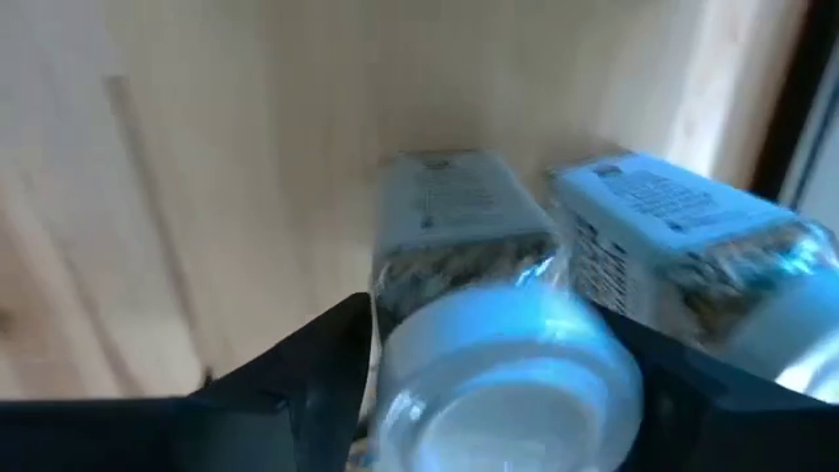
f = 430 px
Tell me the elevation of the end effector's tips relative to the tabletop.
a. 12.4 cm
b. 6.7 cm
b
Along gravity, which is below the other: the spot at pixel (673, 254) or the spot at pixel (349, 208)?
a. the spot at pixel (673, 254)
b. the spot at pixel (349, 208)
b
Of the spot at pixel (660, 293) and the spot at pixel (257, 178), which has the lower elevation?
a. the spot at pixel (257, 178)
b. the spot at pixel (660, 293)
a
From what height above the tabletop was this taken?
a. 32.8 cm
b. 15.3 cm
b
